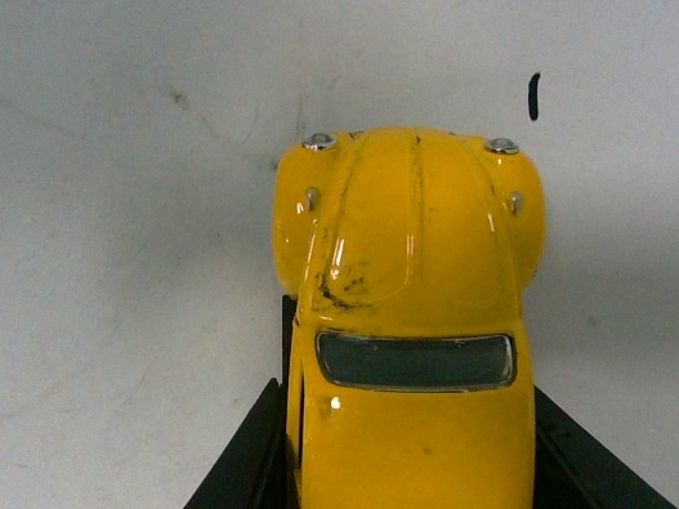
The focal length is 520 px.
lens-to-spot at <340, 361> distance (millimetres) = 75
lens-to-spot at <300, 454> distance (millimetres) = 74
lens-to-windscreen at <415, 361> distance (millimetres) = 76
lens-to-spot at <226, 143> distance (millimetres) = 107
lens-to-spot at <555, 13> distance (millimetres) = 118
